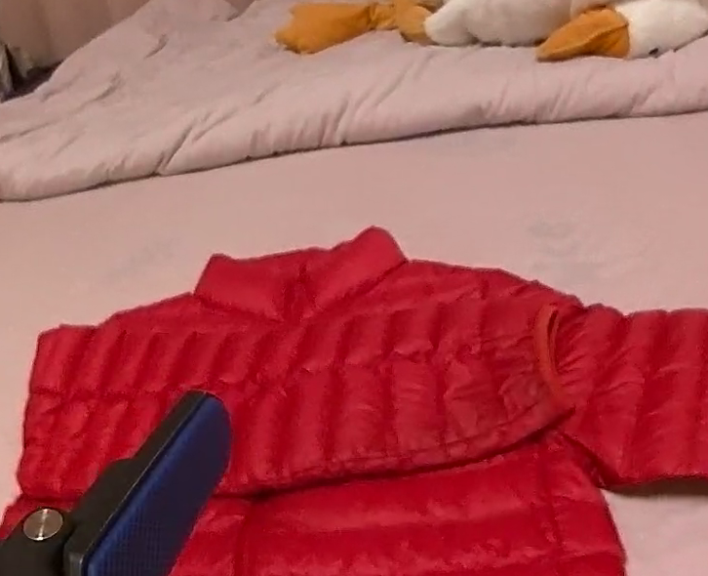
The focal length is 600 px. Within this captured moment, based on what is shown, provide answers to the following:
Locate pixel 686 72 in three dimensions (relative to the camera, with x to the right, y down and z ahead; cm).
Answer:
(41.2, -27.1, 63.9)

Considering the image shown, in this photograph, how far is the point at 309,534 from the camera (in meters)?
0.32

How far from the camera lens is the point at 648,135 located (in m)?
0.62

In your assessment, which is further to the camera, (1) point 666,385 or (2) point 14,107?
(2) point 14,107

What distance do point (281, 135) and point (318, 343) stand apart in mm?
428

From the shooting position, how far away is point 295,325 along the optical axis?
44.6 centimetres

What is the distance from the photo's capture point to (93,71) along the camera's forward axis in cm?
116.2

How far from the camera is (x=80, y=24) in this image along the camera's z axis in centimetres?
141.4

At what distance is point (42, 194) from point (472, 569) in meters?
0.85

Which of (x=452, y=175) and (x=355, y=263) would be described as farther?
(x=452, y=175)

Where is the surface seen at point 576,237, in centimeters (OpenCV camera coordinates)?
(19.7, -4.3, 50.6)

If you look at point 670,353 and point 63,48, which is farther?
point 63,48

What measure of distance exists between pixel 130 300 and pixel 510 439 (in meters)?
0.42

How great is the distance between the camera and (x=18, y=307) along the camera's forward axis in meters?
0.64

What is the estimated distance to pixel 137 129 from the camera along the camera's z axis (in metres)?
0.84

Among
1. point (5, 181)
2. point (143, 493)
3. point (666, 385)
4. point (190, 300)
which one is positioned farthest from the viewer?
point (5, 181)

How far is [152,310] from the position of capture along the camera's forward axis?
1.685 feet

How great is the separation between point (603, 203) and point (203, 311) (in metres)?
0.38

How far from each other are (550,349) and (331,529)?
0.558ft

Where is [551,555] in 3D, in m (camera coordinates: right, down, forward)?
(0.092, 0.136, 0.269)

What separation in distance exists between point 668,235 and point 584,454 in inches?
10.27

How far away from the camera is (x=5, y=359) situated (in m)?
0.56

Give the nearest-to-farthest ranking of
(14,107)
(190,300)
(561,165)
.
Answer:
1. (190,300)
2. (561,165)
3. (14,107)
